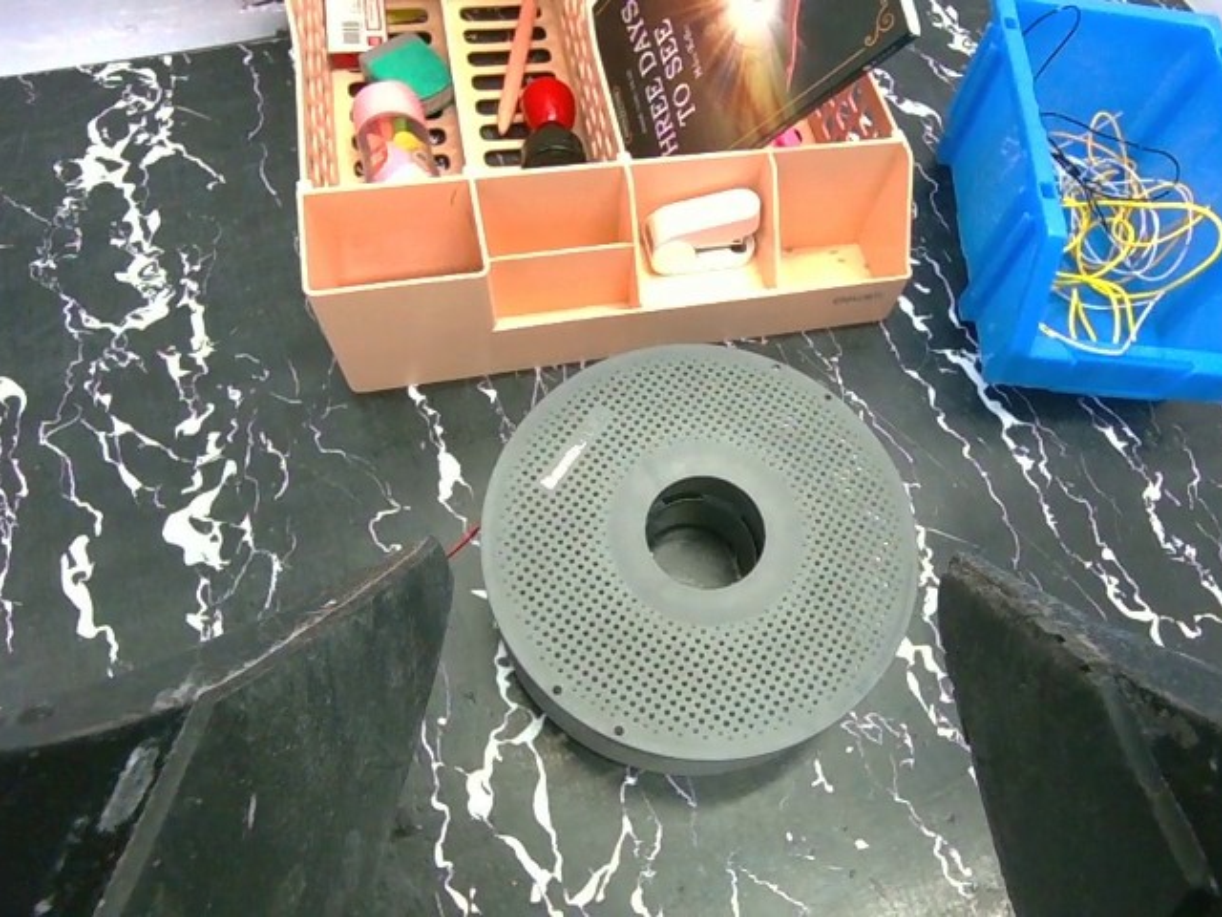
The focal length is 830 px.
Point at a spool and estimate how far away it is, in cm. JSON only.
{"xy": [701, 549], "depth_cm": 43.9}
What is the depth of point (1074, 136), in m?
0.556
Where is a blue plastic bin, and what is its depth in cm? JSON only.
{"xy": [1146, 65], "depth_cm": 54.0}
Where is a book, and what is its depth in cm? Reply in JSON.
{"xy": [724, 67], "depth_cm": 45.5}
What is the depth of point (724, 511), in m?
0.409
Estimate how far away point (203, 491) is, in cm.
41.8
